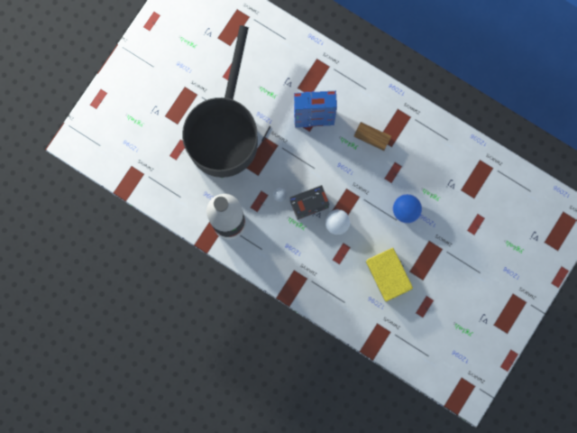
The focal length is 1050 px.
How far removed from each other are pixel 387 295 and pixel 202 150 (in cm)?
54.4

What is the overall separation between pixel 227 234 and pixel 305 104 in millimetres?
332

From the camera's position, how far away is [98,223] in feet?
10.246

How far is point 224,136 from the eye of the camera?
2.438 m

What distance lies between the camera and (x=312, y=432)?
3.036 metres

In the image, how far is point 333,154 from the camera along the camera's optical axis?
243.6 cm

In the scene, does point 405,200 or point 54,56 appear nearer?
point 405,200

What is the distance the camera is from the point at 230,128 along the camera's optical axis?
2.441 m

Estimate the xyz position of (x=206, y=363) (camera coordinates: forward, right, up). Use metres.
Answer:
(3.064, -0.242, -0.432)

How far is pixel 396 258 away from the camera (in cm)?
236.1

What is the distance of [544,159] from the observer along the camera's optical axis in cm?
314.5

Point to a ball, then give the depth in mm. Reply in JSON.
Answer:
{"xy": [337, 222], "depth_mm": 2357}

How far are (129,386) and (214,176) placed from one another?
913 millimetres

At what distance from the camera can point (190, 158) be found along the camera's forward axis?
235.2 centimetres

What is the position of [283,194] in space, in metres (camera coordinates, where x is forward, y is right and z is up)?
(2.394, -0.011, 0.051)

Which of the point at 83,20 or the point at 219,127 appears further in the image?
the point at 83,20

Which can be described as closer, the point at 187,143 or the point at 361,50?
the point at 187,143

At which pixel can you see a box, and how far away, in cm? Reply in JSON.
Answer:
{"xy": [315, 108], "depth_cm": 227.2}

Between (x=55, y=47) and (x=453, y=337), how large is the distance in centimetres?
157.7
